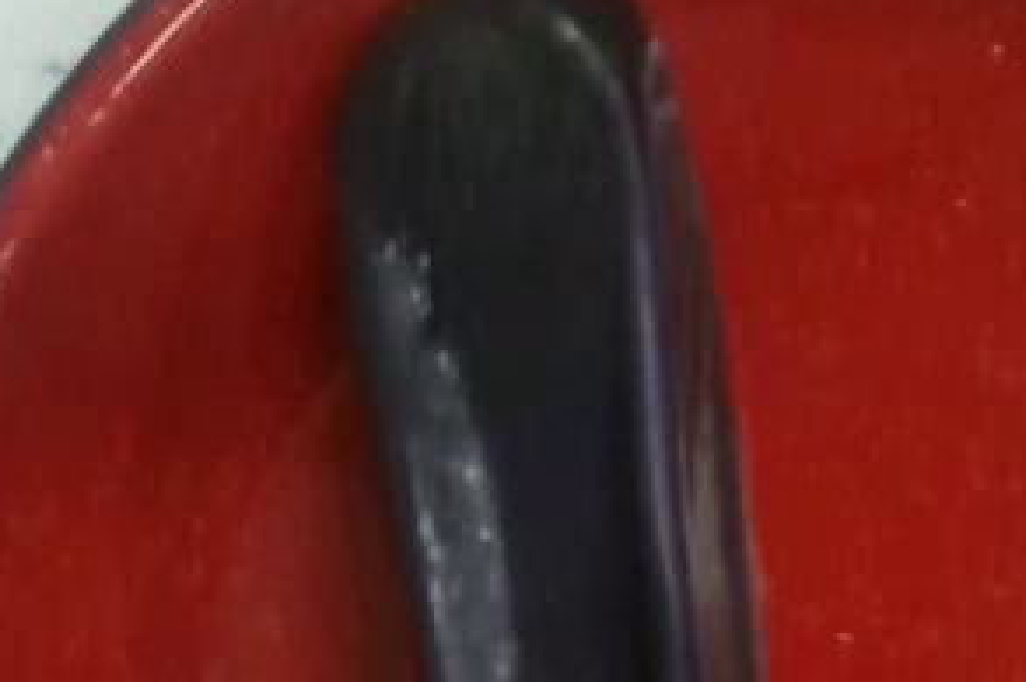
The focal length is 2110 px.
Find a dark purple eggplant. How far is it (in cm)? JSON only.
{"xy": [527, 264], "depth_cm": 23.3}
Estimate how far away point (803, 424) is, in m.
0.251
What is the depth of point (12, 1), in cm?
28.5
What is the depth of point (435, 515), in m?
0.236
